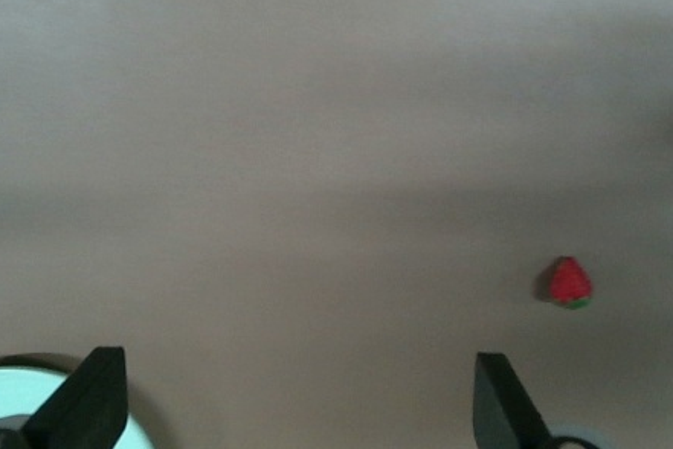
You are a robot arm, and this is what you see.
Query: Width across the red strawberry, please. Give it in cm. Tell me briefly.
Result: Best guess: 2.8 centimeters.
Query: How big is the red strawberry along its longest side? Give it in cm. Tell me briefly.
Result: Around 4.0 centimeters, longest side.
